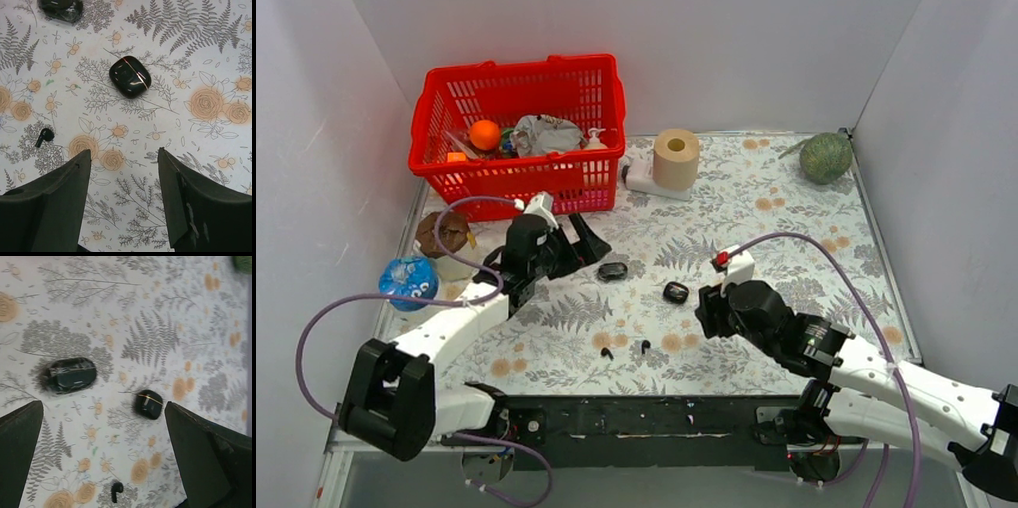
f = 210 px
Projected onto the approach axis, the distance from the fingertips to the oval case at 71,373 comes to 7.4 cm.
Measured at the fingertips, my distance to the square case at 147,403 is 18.7 cm.
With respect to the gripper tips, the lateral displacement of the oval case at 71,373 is 3.8 cm left.
